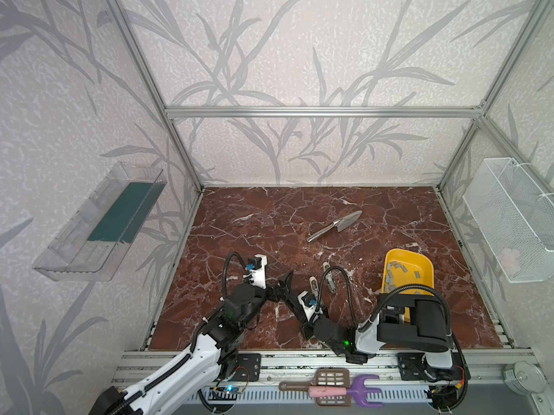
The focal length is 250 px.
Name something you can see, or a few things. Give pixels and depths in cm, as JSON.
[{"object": "green sponge in bin", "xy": [122, 223], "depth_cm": 62.6}, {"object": "silver metal trowel", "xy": [341, 223], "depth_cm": 108.1}]
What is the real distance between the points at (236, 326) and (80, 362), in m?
0.402
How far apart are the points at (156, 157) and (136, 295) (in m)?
0.489
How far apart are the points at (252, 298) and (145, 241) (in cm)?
52.1
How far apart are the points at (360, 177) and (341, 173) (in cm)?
9.8
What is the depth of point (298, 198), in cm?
119.0
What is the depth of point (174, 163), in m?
1.071
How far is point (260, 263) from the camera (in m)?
0.710
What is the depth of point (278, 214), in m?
1.131
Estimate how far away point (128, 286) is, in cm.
80.7
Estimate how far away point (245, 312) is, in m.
0.633
